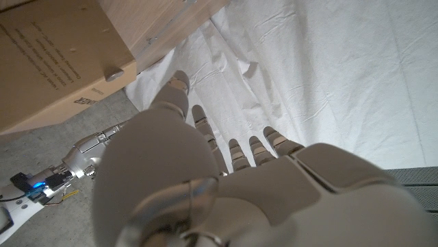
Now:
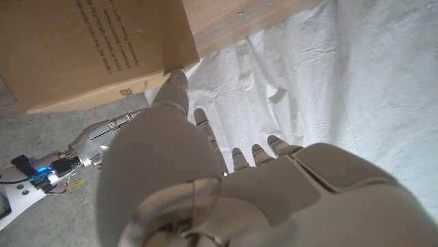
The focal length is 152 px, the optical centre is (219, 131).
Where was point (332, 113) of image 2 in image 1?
[303, 76]
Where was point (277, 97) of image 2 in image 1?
[250, 72]
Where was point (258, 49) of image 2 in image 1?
[223, 28]
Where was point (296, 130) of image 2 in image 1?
[273, 100]
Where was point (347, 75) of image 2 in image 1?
[309, 35]
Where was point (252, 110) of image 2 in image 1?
[230, 90]
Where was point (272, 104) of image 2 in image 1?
[247, 79]
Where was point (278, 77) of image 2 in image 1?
[247, 52]
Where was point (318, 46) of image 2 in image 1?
[278, 13]
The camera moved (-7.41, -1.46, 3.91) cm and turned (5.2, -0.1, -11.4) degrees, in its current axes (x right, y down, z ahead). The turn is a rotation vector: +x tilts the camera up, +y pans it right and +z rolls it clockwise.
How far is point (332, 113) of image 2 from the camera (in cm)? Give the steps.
Match in image 1: (303, 76)
Lens distortion: small, but non-square pixels can throw off triangulation
Depth by eye ≈ 60.6 cm
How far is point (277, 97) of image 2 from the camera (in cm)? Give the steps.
Match in image 1: (250, 72)
Lens distortion: small, but non-square pixels can throw off triangulation
Depth by eye ≈ 66.1 cm
